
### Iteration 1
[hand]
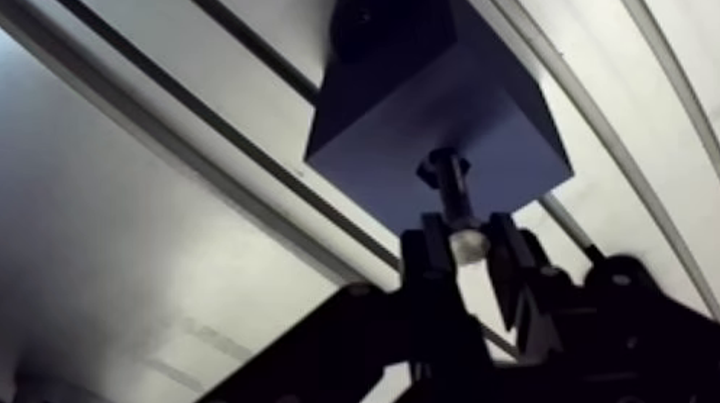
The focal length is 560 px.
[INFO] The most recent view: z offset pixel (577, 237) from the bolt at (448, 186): 14 centimeters

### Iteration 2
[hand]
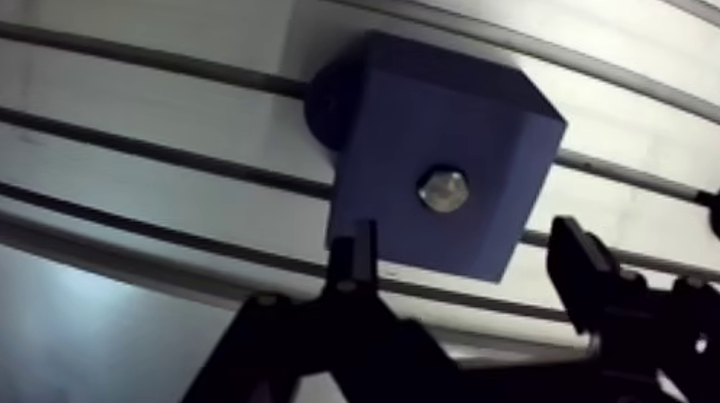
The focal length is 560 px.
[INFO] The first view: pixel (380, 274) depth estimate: 35 centimeters
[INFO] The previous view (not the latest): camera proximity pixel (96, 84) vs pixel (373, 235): pixel (96, 84)
